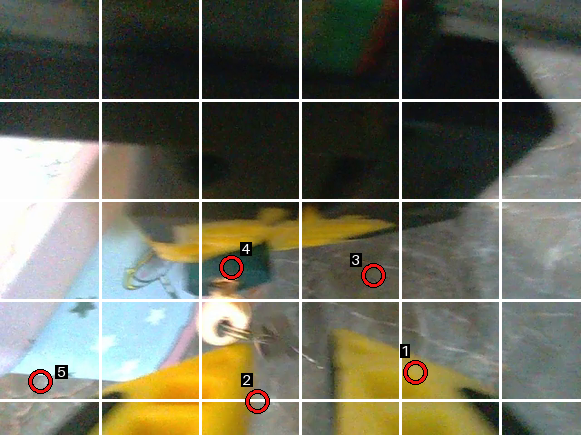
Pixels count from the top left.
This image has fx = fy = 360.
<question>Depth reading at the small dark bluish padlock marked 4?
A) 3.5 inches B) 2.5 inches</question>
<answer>A</answer>
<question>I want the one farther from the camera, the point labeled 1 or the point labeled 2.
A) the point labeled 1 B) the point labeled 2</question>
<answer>B</answer>
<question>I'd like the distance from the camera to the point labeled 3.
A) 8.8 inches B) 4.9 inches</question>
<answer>B</answer>
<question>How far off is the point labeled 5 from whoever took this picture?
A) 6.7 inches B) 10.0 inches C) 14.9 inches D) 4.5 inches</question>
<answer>A</answer>
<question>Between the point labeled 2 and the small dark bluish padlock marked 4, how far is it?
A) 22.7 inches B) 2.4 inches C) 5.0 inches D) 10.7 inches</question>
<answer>B</answer>
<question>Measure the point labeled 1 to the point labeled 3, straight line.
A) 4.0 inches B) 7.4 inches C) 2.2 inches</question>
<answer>C</answer>
